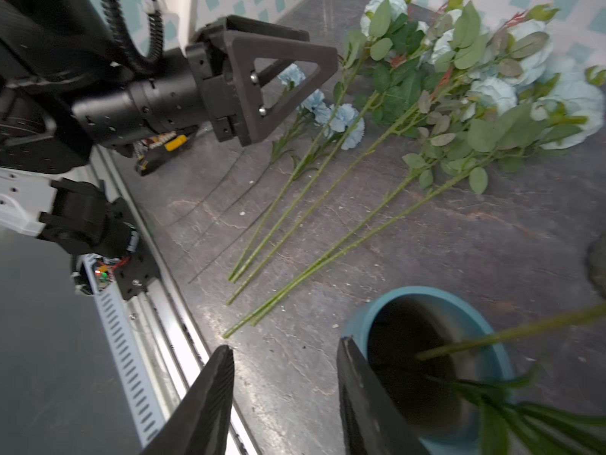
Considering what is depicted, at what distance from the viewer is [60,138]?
18.5 centimetres

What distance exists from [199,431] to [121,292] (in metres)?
0.45

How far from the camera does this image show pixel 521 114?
34.3 cm

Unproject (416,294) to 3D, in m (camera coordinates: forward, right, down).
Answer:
(0.153, 0.064, 0.035)

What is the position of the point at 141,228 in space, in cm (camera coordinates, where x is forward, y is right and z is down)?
(45.3, -30.5, 0.1)

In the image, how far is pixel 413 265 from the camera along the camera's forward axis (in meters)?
0.37

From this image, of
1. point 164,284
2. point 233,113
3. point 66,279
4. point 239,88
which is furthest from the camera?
point 66,279

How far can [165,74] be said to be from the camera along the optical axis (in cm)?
18.4

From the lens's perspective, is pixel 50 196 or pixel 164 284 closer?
pixel 50 196

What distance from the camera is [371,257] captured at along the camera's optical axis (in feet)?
1.25

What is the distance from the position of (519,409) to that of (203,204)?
1.474ft

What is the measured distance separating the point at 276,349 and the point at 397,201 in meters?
0.27

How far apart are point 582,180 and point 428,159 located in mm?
196

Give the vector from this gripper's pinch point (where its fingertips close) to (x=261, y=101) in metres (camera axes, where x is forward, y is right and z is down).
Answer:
(0.082, -0.023, -0.133)

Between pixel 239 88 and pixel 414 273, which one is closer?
pixel 239 88

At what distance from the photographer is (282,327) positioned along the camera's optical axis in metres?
0.36

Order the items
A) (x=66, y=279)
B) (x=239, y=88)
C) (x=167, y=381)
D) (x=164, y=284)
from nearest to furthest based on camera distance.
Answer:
(x=239, y=88)
(x=167, y=381)
(x=164, y=284)
(x=66, y=279)

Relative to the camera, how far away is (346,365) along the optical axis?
87 mm

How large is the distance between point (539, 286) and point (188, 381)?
18.57 inches

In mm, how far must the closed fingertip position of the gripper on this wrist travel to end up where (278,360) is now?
278

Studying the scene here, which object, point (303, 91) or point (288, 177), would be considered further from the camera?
point (288, 177)

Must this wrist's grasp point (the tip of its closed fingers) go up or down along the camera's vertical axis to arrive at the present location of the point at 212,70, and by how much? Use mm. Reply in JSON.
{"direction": "up", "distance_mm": 150}

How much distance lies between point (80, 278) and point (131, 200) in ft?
0.52

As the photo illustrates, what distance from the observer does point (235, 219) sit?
17.09 inches

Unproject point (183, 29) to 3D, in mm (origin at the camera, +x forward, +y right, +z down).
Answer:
(170, -85, -131)

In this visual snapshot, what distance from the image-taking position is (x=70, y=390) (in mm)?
364

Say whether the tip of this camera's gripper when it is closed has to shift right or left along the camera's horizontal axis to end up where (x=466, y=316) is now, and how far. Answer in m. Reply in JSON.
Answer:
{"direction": "right", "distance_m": 0.095}
